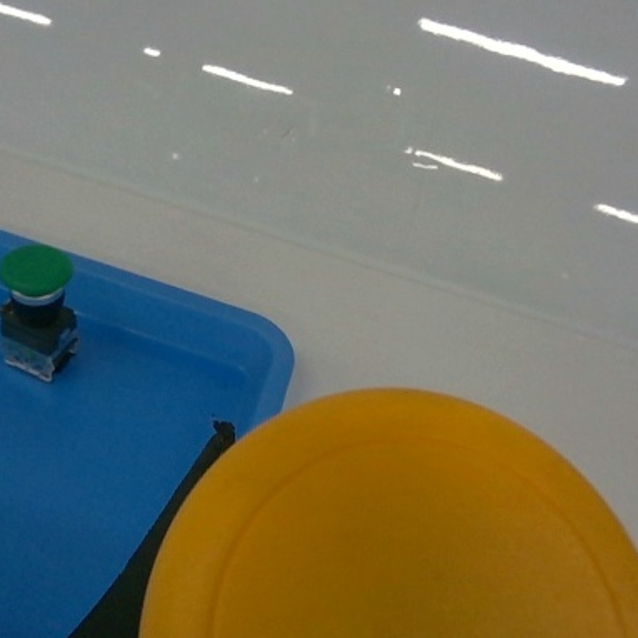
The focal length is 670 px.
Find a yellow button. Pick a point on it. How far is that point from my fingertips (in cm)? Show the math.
Where the fingertips would meet: pixel (324, 458), depth ~ 10.1 cm
Yellow button: pixel (408, 550), depth ~ 6.6 cm
Ahead = object depth - fingertip depth = 6.6 - 10.1 = -3.5 cm
Right of the fingertips ~ 0.5 cm
Down from the fingertips ~ 0.1 cm
Straight-line distance = sqrt(ahead**2 + right**2 + down**2) = sqrt((-3.5)**2 + 0.5**2 + 0.1**2) = 3.5 cm
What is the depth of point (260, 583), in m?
0.06
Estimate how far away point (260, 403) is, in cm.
37.8
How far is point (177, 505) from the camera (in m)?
0.07
